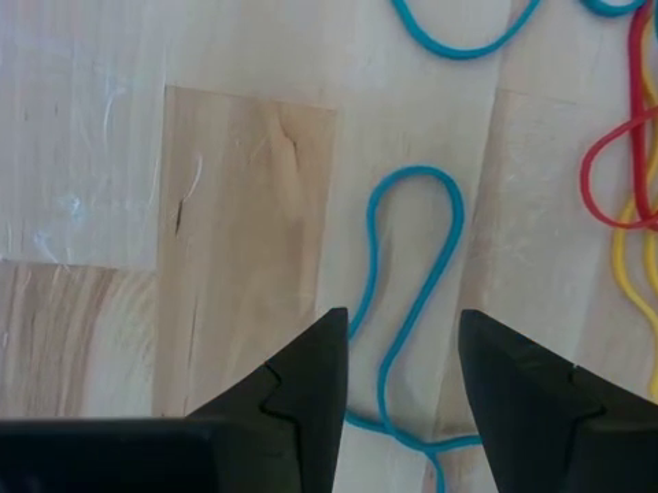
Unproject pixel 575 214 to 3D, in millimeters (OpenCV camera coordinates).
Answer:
(76, -10, 132)

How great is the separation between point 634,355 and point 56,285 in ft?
0.595

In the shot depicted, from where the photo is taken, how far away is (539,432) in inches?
2.57

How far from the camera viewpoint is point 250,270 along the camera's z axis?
0.411 feet

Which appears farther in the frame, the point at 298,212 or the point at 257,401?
the point at 298,212

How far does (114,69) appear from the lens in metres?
0.111

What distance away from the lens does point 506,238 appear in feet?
0.430

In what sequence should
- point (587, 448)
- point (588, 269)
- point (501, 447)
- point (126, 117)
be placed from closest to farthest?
1. point (587, 448)
2. point (501, 447)
3. point (126, 117)
4. point (588, 269)

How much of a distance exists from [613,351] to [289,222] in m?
0.119

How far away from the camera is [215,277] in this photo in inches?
4.90

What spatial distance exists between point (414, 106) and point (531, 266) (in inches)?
2.42

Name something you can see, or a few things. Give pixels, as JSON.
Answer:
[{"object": "teal band", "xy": [411, 274]}]

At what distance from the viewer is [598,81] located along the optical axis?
123 millimetres

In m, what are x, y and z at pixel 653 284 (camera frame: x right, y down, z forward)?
(0.109, 0.013, 0.140)

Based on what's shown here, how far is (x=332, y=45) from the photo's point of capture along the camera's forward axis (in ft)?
0.375

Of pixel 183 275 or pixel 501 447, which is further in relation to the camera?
pixel 183 275

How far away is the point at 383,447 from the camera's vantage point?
143 mm

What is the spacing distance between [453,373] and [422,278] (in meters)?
0.034
